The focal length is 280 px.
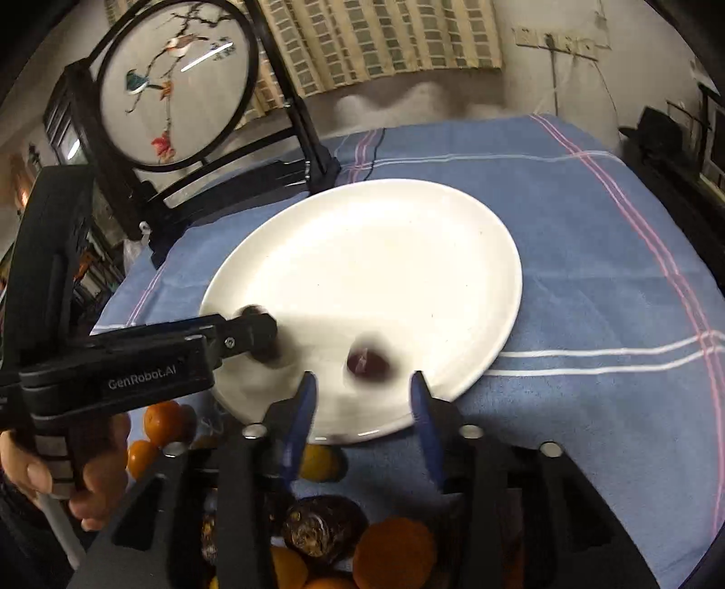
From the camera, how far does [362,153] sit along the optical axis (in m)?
0.41

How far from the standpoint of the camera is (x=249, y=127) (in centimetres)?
84.2

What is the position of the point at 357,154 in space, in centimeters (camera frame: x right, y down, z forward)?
(-1.1, -25.6, 41.5)

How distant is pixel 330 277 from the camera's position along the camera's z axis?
23.7cm

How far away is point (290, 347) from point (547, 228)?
247 millimetres

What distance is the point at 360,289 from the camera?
0.22 metres

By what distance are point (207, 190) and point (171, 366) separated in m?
0.41

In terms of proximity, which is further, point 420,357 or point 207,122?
point 207,122

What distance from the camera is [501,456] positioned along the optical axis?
64 millimetres

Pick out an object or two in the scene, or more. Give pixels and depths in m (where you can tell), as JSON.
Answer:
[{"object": "black framed screen", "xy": [177, 86]}, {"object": "dark red cherry", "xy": [366, 362], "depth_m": 0.163}]

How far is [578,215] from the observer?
0.675 ft

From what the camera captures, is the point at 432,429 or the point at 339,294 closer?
the point at 432,429

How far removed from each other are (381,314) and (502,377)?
0.09 m

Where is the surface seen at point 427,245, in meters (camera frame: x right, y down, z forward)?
(0.053, -0.053, 0.228)

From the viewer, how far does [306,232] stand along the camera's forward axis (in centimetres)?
28.1

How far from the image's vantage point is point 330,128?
2.883 feet

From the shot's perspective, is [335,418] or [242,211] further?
[242,211]

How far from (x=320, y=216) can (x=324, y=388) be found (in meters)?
0.19
